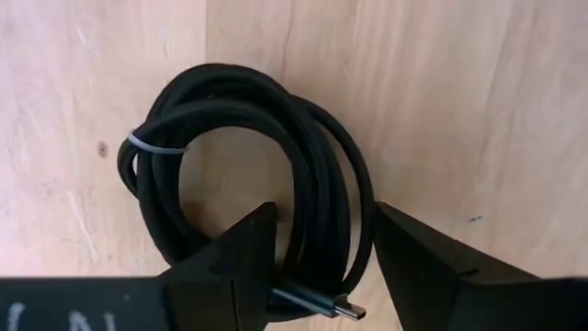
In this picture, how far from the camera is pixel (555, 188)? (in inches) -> That's 3.9 inches.
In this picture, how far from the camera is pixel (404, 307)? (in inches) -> That's 3.2 inches.
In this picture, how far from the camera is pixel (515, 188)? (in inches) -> That's 3.9 inches.
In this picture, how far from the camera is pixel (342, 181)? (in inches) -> That's 3.5 inches.
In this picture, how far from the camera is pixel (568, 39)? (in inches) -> That's 3.5 inches.
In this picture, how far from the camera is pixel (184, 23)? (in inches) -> That's 3.7 inches.
